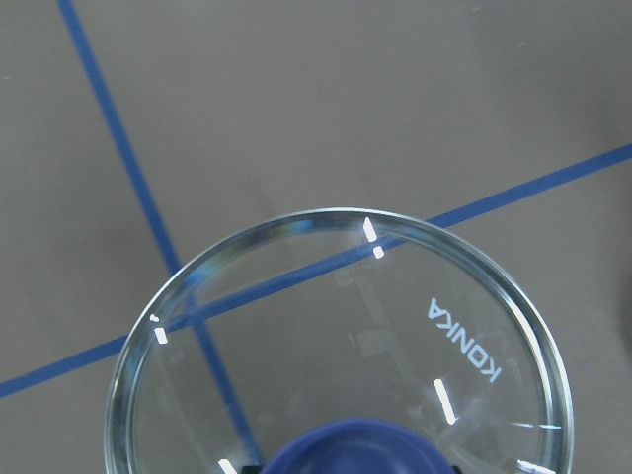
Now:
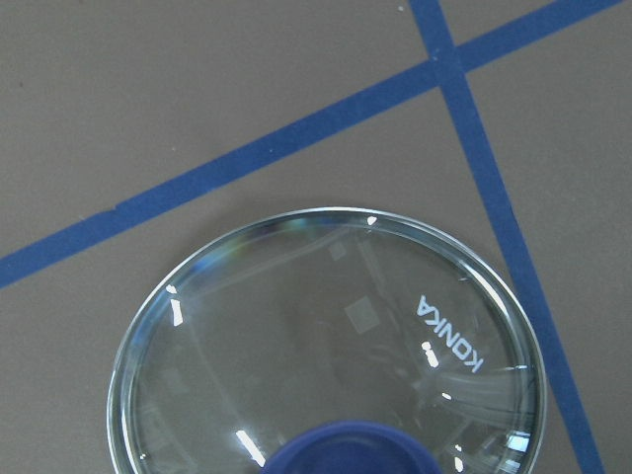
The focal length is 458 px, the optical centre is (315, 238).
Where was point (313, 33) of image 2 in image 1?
[137, 291]
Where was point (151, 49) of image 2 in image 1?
[55, 295]
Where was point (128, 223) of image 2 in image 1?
[34, 381]
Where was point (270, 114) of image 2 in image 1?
[112, 329]
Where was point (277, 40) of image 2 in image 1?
[118, 294]
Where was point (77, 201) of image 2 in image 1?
[10, 368]
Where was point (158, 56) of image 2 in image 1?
[58, 298]
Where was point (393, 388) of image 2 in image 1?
out of view
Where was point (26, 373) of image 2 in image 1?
out of view
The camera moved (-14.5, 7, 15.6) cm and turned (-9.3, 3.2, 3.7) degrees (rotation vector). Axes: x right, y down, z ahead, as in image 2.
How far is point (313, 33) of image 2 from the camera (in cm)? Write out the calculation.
Same point in image 1: (137, 291)
Lens distortion: small
Without the rotation = (137, 291) rotated by (9.3, -3.2, -3.7) degrees = (110, 229)
Shift in x = 110 - 313 = -203 px
Pixels from centre = 110 - 315 = -205 px
Depth = (focal length * move right - pixels from centre * move ahead) / shift = (458 * (-14.5) - (-205) * 15.6) / (-203) = (-6641 - (-3198)) / (-203) = -3443 / (-203) = 17.0 cm
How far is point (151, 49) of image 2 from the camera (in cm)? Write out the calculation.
Same point in image 1: (55, 295)
Lens distortion: small
Without the rotation = (55, 295) rotated by (9.3, -3.2, -3.7) degrees = (25, 239)
Shift in y = 239 - 49 = 190 px
Pixels from centre = 239 - 238 = 1 px
Depth = (focal length * move down - pixels from centre * move ahead) / shift = (458 * 7 - 1 * 15.6) / 190 = (3206 - 15.6) / 190 = 3190.4 / 190 = 16.8 cm
